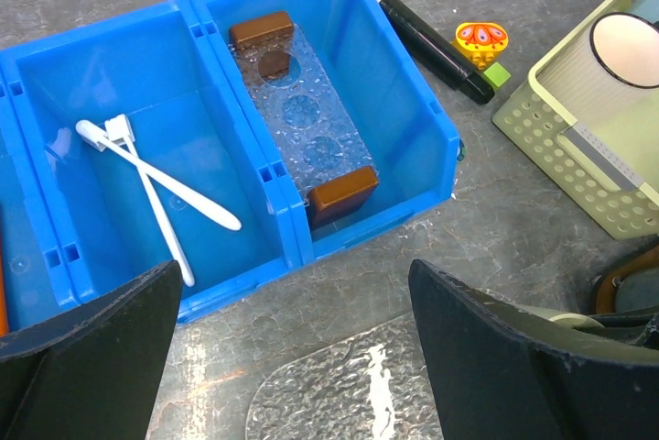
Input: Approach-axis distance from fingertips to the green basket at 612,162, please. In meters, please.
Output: 0.185m
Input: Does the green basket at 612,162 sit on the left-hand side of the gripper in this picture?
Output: no
